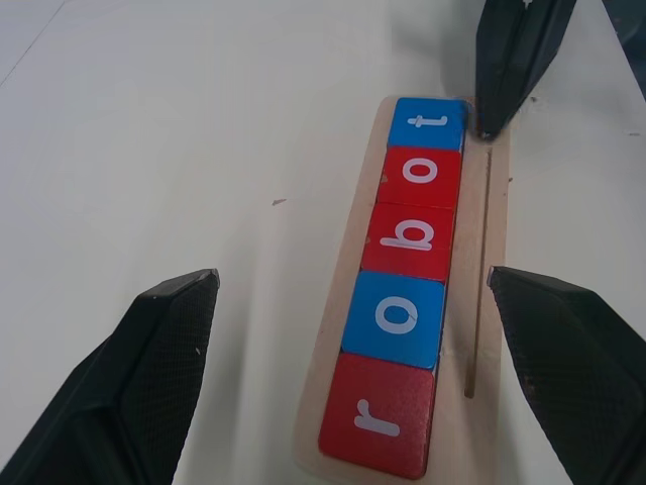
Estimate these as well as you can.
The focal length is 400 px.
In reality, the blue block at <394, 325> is 0.03m wide.
